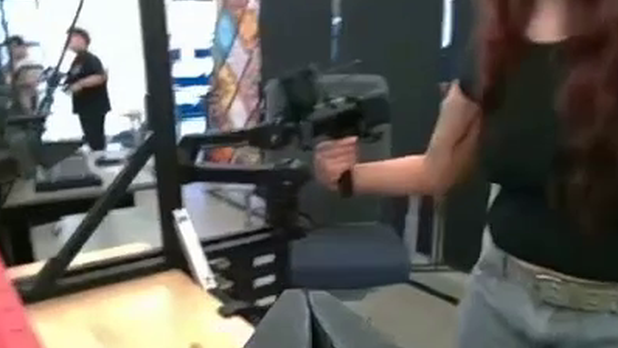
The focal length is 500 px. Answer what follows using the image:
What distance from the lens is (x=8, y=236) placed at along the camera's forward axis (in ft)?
3.567

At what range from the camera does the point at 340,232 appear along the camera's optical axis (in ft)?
7.033

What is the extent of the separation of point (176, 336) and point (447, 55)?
8.960ft

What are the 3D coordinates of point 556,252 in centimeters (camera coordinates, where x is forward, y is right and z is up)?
(80.3, 37.9, -12.2)

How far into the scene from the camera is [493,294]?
2.998 ft

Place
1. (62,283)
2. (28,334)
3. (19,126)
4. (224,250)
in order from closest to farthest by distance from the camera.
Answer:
(28,334) → (19,126) → (62,283) → (224,250)

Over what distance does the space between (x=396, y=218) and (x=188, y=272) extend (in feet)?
5.031

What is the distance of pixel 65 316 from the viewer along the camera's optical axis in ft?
2.268

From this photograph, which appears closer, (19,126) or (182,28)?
(19,126)

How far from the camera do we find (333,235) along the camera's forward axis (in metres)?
2.099

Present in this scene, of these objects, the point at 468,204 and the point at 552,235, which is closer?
the point at 552,235

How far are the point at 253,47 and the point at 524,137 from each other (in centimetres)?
388.0

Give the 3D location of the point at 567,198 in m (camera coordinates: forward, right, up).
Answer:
(0.763, 0.372, -0.037)

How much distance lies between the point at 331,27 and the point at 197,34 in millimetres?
1638

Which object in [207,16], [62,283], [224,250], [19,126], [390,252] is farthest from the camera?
[207,16]

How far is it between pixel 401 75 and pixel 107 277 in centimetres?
279.3

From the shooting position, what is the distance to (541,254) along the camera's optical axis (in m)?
0.824

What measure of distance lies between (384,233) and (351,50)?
75.57 inches

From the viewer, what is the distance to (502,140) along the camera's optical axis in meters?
0.823

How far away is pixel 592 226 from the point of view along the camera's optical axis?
75.6 cm

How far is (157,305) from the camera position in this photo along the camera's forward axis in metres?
0.731

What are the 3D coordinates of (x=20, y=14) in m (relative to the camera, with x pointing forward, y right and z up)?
(4.540, -2.677, 1.483)
